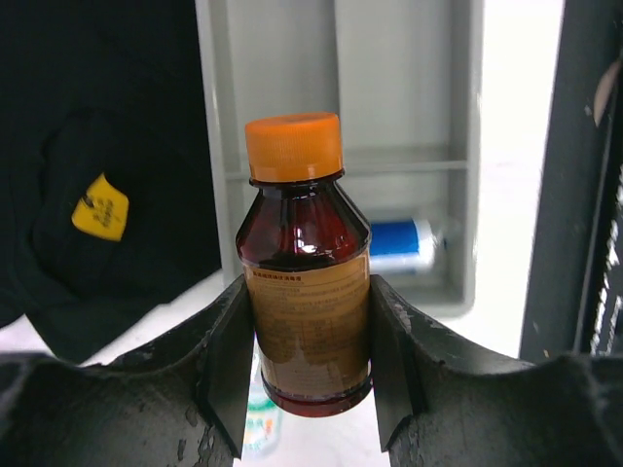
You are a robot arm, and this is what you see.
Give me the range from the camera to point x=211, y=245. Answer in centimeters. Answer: 25.7 centimetres
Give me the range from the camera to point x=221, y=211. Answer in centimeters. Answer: 21.1 centimetres
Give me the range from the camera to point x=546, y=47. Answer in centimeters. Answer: 21.1 centimetres
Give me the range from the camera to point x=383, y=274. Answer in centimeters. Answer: 21.6 centimetres
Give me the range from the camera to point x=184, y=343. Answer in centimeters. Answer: 8.2 centimetres
